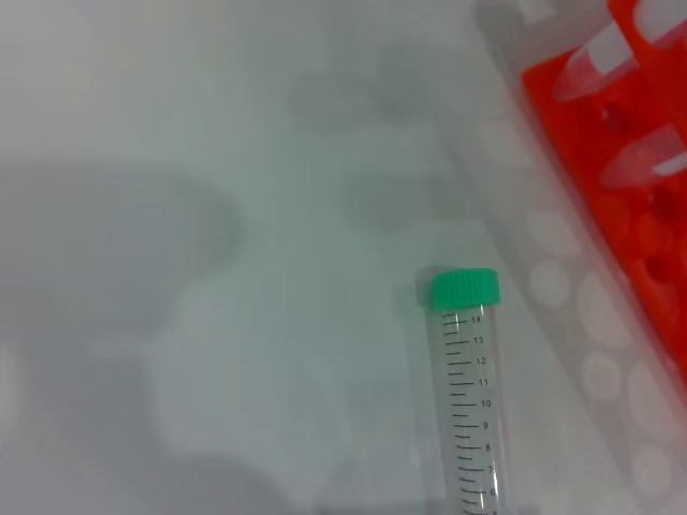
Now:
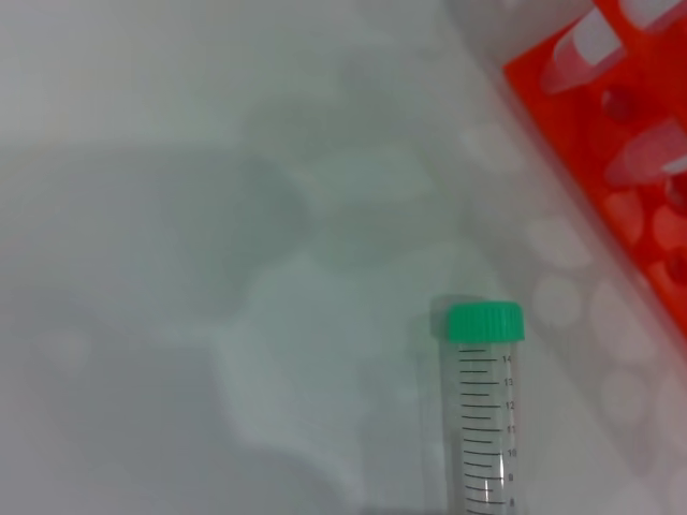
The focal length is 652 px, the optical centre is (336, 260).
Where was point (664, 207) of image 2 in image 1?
[647, 212]
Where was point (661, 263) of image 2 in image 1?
[642, 261]
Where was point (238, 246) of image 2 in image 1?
[277, 194]
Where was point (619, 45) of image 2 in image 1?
[630, 56]
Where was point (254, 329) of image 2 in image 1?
[285, 270]
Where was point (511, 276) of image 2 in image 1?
[512, 256]
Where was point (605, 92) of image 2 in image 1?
[606, 107]
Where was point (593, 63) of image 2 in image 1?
[603, 73]
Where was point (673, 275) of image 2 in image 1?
[651, 272]
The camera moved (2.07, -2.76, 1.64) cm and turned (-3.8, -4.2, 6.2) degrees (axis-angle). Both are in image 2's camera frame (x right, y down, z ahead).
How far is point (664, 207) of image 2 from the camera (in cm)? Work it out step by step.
In image 1: (647, 212)
Lens distortion: small
With the camera's turn undone = (647, 212) rotated by (3.8, 4.2, -6.2) degrees = (701, 128)
Disparity in y = 128 - 207 = -79 px
Pixels from centre = 128 - 260 = -132 px
Depth = (focal length * move down - pixels from centre * move ahead) / disparity = (652 * (-2.76) - (-132) * 1.64) / (-79) = (-1799.52 - (-216.48)) / (-79) = -1583.04 / (-79) = 20.0 cm
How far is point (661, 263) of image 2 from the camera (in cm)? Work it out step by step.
In image 1: (642, 261)
Lens distortion: small
With the camera's turn undone = (642, 261) rotated by (3.8, 4.2, -6.2) degrees = (700, 180)
Disparity in y = 180 - 263 = -83 px
Pixels from centre = 180 - 260 = -80 px
Depth = (focal length * move down - pixels from centre * move ahead) / disparity = (652 * (-2.76) - (-80) * 1.64) / (-83) = (-1799.52 - (-131.2)) / (-83) = -1668.32 / (-83) = 20.1 cm
